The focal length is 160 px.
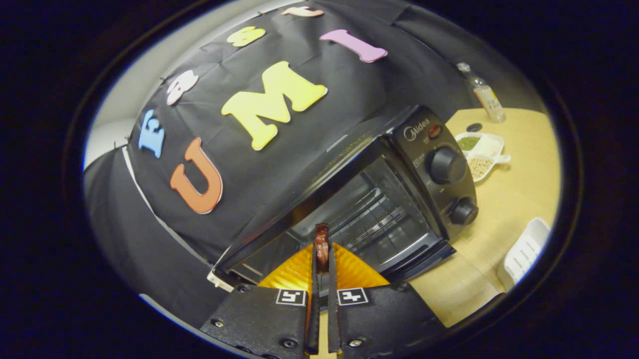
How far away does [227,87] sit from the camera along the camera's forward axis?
0.481 m

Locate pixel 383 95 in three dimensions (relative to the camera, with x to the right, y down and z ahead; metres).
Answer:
(0.228, -0.382, 0.495)

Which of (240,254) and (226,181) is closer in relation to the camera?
(240,254)

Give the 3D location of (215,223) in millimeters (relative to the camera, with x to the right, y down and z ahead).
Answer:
(-491, 212, 586)

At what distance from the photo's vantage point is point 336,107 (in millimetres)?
512

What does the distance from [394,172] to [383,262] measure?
0.148 m

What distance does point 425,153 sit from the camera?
0.360ft

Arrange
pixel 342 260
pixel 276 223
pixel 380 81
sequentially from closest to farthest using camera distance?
1. pixel 342 260
2. pixel 276 223
3. pixel 380 81

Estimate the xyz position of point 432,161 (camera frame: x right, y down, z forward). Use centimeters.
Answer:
(9.1, -2.0, 11.2)

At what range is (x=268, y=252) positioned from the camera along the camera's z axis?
0.841 ft

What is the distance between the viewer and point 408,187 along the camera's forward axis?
132 mm

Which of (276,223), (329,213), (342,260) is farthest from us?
(329,213)

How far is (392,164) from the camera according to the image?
0.406 feet

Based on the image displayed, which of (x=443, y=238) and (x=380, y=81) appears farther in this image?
(x=380, y=81)

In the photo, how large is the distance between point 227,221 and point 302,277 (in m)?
0.660

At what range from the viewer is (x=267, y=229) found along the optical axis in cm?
13.0

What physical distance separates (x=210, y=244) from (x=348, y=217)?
73.0cm

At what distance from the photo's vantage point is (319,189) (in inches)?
4.71

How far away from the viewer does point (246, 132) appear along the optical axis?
52.7 cm

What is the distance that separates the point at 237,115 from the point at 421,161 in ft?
2.114

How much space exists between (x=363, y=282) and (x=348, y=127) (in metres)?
0.540

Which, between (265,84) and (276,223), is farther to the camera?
(265,84)

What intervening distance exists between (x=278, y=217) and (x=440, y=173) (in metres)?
0.143
